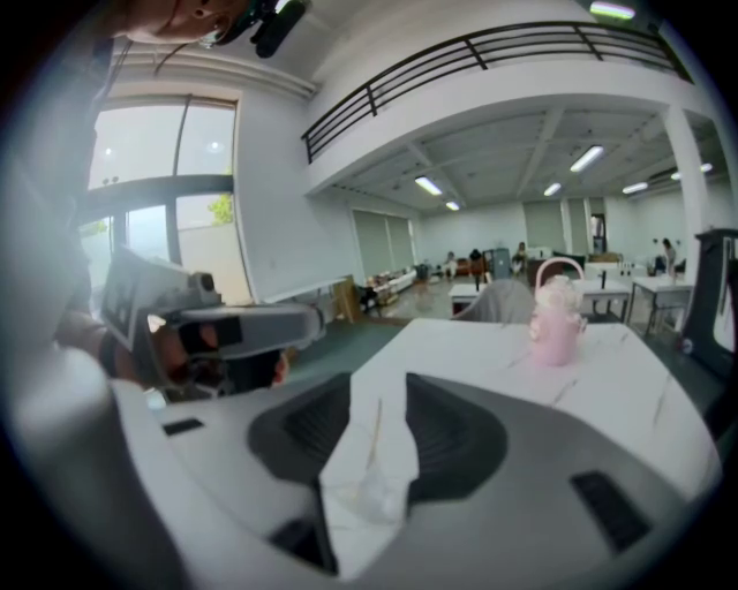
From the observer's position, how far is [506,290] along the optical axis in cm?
78.1

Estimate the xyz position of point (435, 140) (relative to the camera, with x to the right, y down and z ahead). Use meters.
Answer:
(0.916, -2.276, 2.036)

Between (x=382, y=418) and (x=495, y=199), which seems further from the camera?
(x=495, y=199)

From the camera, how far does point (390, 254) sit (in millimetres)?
5579

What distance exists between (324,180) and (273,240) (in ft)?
4.258

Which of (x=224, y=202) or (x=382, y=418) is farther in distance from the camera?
(x=224, y=202)

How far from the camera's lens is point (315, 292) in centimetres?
311.0

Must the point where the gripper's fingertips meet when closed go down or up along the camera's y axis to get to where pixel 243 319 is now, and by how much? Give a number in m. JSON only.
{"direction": "up", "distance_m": 0.032}

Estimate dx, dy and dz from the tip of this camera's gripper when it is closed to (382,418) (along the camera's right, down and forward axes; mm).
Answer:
(22, 178, 166)

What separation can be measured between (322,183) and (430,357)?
125.43 inches

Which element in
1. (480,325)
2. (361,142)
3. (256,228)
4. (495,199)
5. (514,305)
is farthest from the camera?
(495,199)

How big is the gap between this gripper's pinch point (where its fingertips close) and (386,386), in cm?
29.2

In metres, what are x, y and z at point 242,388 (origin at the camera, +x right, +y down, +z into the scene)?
(-0.136, 0.101, 0.141)

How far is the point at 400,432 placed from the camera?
0.237 m

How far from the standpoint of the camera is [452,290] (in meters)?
1.942

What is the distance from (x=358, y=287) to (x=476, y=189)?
4488 millimetres

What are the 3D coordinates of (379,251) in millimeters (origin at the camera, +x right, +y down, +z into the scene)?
(173, -1190, 5117)

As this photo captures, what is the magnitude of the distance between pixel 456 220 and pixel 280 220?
20.107 ft

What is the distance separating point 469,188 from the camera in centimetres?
418.6

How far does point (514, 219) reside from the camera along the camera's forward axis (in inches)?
191.77

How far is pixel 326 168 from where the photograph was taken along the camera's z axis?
242.1 cm

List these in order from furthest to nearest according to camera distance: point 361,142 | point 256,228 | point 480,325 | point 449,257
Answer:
point 449,257 → point 256,228 → point 361,142 → point 480,325

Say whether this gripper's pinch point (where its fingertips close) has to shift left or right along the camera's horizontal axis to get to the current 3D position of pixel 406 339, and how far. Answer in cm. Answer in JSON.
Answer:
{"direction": "right", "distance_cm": 10.6}

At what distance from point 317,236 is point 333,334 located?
189.9 centimetres

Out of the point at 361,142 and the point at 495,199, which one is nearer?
the point at 361,142

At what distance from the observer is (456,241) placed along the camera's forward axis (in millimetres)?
6391

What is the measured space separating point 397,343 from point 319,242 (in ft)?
10.533
